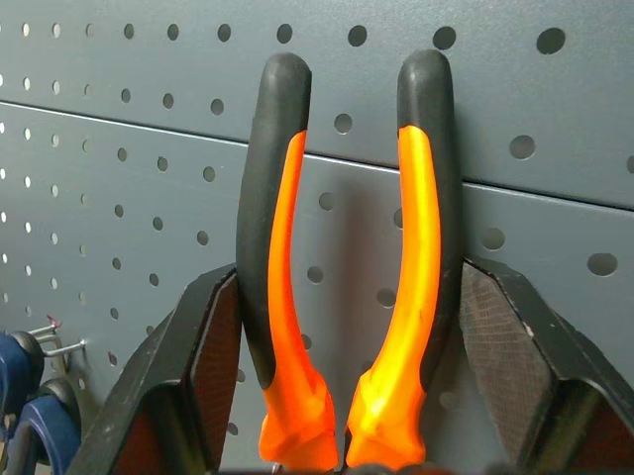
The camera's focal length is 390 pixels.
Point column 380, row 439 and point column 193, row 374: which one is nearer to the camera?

point column 193, row 374

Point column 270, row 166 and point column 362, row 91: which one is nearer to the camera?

point column 270, row 166

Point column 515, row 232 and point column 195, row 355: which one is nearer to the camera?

point column 195, row 355

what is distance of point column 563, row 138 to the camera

around 9.5 centimetres

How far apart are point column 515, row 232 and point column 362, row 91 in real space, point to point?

around 5.9 centimetres

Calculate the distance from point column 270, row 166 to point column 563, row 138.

around 7.2 centimetres

